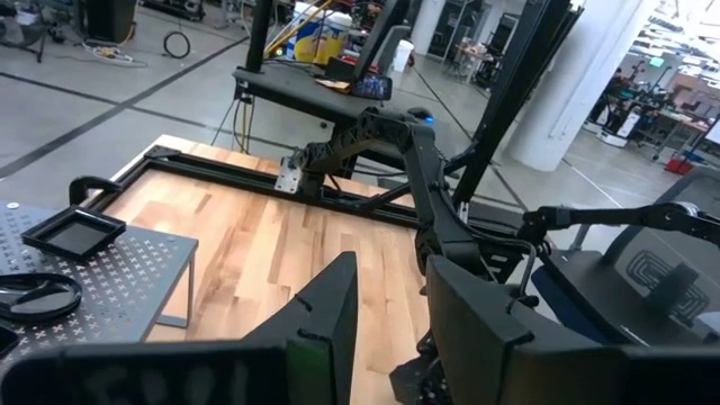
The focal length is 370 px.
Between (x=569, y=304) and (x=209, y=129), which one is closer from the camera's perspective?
(x=569, y=304)

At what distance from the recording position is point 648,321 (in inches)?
51.84

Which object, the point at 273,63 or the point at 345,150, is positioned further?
the point at 273,63

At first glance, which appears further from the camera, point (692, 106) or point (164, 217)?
point (692, 106)

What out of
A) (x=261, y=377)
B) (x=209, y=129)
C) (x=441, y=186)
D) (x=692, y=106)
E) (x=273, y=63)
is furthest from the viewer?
(x=692, y=106)

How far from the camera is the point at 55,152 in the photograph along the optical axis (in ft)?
4.875

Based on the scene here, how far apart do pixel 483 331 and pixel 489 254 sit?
0.898 m

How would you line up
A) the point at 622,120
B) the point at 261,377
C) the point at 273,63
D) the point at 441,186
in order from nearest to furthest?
the point at 261,377 < the point at 441,186 < the point at 273,63 < the point at 622,120

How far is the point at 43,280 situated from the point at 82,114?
73.50 inches

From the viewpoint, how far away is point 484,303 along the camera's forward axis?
7.4 cm

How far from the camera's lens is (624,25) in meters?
2.711

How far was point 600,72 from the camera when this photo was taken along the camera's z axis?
9.594ft

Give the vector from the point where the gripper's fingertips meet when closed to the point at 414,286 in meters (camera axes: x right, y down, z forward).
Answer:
(0.084, 0.128, 0.559)

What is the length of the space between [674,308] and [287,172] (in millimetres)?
1575

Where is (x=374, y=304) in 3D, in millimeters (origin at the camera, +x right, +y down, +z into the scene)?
(18, 162, 603)

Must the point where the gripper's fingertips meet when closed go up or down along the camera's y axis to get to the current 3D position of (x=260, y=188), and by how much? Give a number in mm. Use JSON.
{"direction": "up", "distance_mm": 55}

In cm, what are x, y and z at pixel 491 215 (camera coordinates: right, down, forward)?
(34.7, 2.5, 98.8)

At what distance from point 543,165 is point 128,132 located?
10.807 feet

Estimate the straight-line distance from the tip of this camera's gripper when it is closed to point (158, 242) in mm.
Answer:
346

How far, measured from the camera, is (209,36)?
2894 mm

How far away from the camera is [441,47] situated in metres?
4.630

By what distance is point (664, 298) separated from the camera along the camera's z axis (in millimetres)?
1439

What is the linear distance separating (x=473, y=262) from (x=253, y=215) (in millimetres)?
415

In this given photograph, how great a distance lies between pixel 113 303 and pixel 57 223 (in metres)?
0.106

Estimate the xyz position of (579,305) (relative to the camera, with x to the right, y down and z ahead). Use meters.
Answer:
(0.797, 0.366, 1.330)

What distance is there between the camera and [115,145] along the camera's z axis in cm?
161.3

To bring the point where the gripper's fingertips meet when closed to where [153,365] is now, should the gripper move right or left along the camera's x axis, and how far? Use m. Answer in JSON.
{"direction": "left", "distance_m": 0.031}
